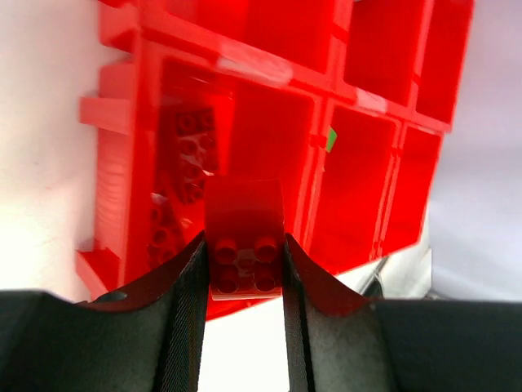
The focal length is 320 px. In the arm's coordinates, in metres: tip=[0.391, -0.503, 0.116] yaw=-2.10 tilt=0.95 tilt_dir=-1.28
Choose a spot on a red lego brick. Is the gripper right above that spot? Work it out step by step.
Red lego brick: at (243, 233)
Where the gripper would land: (160, 200)
Gap right in the image: about -0.013 m (as if seen from straight overhead; perspective puts the point's pixel right of the landing spot)
Gap up in the image: about 0.008 m (as if seen from straight overhead; perspective puts the point's pixel below the landing spot)
Image right, in the arm's axes = (cos(yaw), sin(yaw)) = (cos(-2.10), sin(-2.10)) = (-0.505, -0.863)
Image up, in the arm's axes = (-sin(yaw), cos(yaw)) = (0.863, -0.505)
Move = gap right * image right + gap up * image up = -0.013 * (-0.505, -0.863) + 0.008 * (0.863, -0.505) = (0.013, 0.007) m
New position = tip + move = (0.391, -0.503) + (0.013, 0.007) = (0.404, -0.496) m
Distance to move = sqrt(0.013^2 + 0.007^2) = 0.015 m
Lined up (within 0.02 m)? 0.015 < 0.02, so yes
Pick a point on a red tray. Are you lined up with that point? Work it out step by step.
Red tray: at (123, 115)
Where the gripper would land: (160, 200)
Gap right in the image: about -0.041 m
Gap up in the image: about 0.054 m
Image right, in the arm's axes = (cos(yaw), sin(yaw)) = (cos(-2.10), sin(-2.10)) = (-0.505, -0.863)
Image up, in the arm's axes = (-sin(yaw), cos(yaw)) = (0.863, -0.505)
Move = gap right * image right + gap up * image up = -0.041 * (-0.505, -0.863) + 0.054 * (0.863, -0.505) = (0.067, 0.008) m
New position = tip + move = (0.391, -0.503) + (0.067, 0.008) = (0.458, -0.495) m
Distance to move = sqrt(0.067^2 + 0.008^2) = 0.067 m
Lined up (within 0.02 m)? 0.067 >= 0.02, so no
